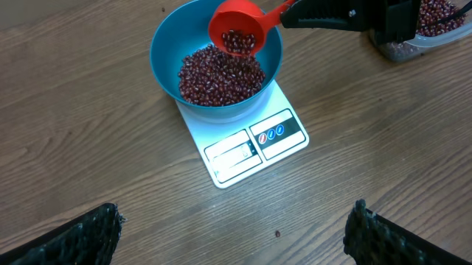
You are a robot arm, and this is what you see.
Operator: How much do the fingers need to go left or right to get in line with the scale at [245, 140] (centimetres)? Format: JSON Count left as positive.
Robot: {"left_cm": -1.2}
Operator: How long is a straight line from the fingertips to the scoop at [238, 15] (centimetres)? Format: JSON
Robot: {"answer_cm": 21.3}
Operator: left or right of the gripper, the bowl at [181, 36]? Format: JSON
Robot: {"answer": "left"}
Operator: Measured only along the gripper's pointing direction, how far away from the fingertips is the scale at [245, 140] (centimetres)? Format: JSON
Robot: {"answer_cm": 23.7}
Operator: How far ahead of the fingertips, along the approach axis, is the bowl at [181, 36] (centimetres)? Format: JSON
Robot: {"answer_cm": 30.3}
